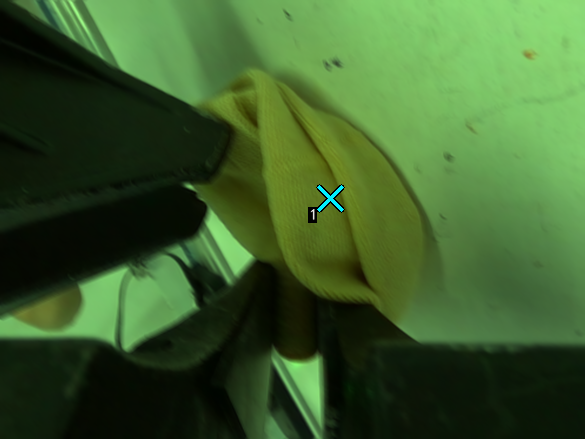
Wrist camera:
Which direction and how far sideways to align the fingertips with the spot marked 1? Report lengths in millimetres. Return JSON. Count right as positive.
{"right_mm": 9}
